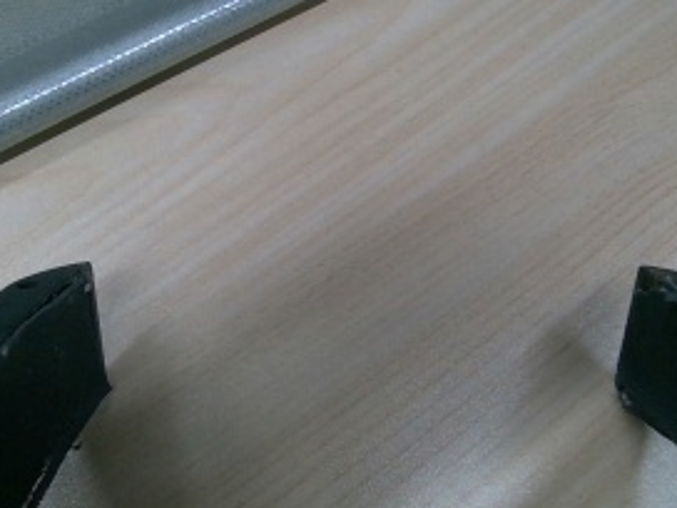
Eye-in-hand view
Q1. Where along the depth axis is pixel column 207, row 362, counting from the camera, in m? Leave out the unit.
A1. 0.102

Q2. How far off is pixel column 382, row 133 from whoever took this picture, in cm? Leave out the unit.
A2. 12.8

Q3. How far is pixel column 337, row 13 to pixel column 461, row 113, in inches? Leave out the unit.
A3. 1.8

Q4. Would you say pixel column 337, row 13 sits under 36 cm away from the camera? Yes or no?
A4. Yes

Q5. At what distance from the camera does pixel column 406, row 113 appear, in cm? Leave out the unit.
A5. 13.1

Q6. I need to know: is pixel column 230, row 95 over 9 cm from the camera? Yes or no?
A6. Yes

